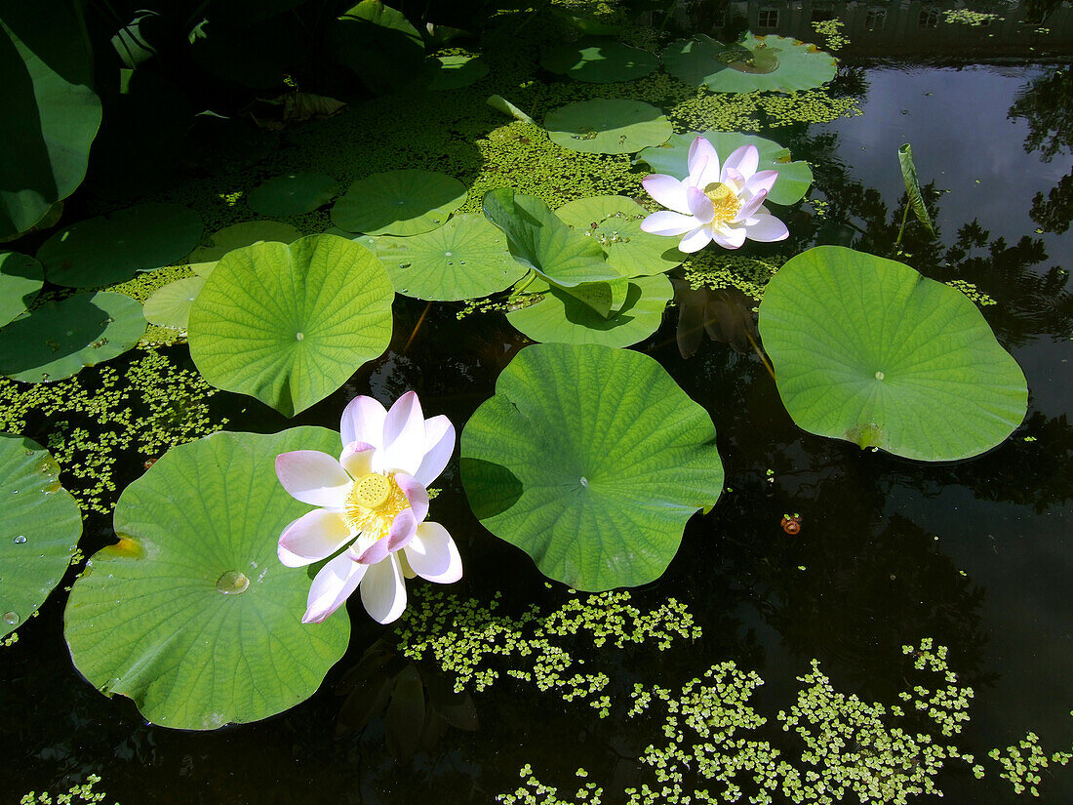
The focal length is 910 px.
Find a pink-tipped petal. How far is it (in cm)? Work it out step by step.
Location: (403, 437)
Opposite edges: (395, 469), (412, 392)
Size in the image = sqrt((412 - 395)^2 + (469 - 392)^2) = 79 px
Physical size ≈ 7.1 cm
Distance from the camera = focal length * physical size / size in the image = 910 * 7.1 / 79 = 81.8 cm
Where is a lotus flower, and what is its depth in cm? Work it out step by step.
Location: (371, 507)
Opposite edges: (323, 620), (407, 392)
Size in the image = sqrt((407 - 323)^2 + (620 - 392)^2) = 243 px
Physical size ≈ 21.5 cm
Distance from the camera = focal length * physical size / size in the image = 910 * 21.5 / 243 = 80.5 cm
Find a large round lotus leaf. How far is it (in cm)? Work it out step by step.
Location: (204, 590)
Opposite edges: (174, 726), (238, 433)
Size in the image = sqrt((238 - 174)^2 + (726 - 433)^2) = 300 px
Physical size ≈ 26.8 cm
Distance from the camera = focal length * physical size / size in the image = 910 * 26.8 / 300 = 81.3 cm
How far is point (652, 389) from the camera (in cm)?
93.6
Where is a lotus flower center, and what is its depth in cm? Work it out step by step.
Location: (375, 504)
Opposite edges: (358, 532), (393, 472)
Size in the image = sqrt((393 - 358)^2 + (532 - 472)^2) = 69 px
Physical size ≈ 6.1 cm
Distance from the camera = focal length * physical size / size in the image = 910 * 6.1 / 69 = 80.4 cm
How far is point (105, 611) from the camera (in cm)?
81.6
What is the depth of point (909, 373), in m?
1.00
